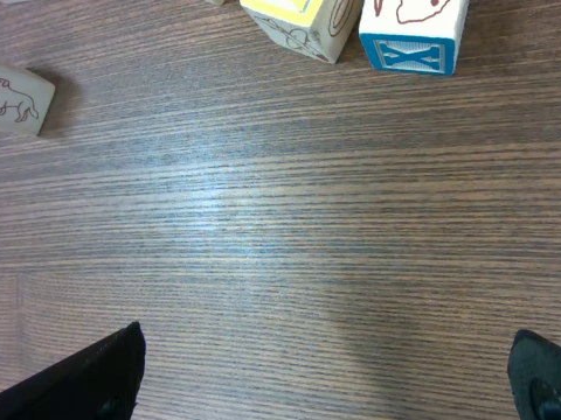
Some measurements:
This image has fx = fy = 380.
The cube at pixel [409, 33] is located 9.3 centimetres from the end effector's fingertips.
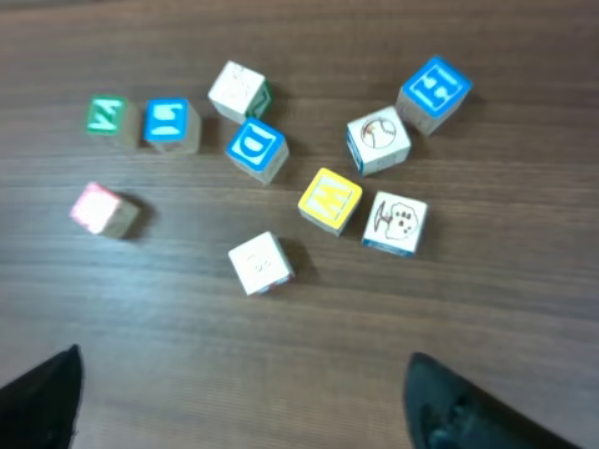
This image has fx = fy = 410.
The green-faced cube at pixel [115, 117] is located 25.3 centimetres from the end effector's fingertips.
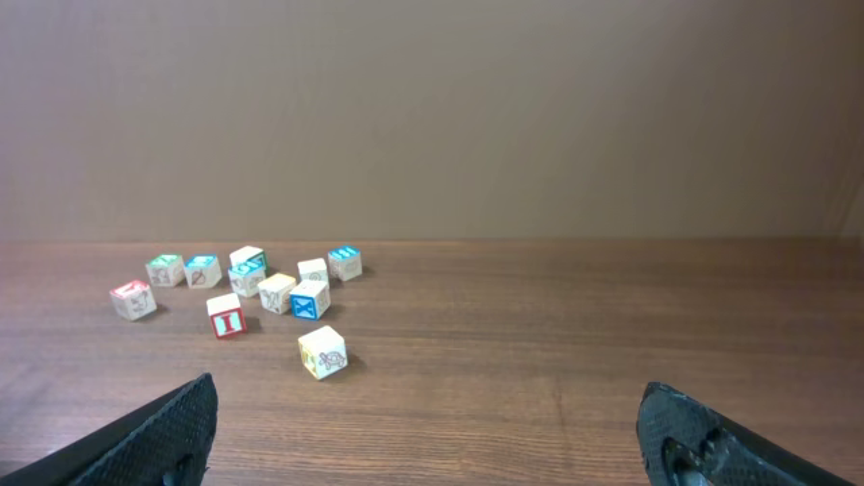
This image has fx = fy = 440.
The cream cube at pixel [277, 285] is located 41.0 centimetres from the end effector's fingertips.
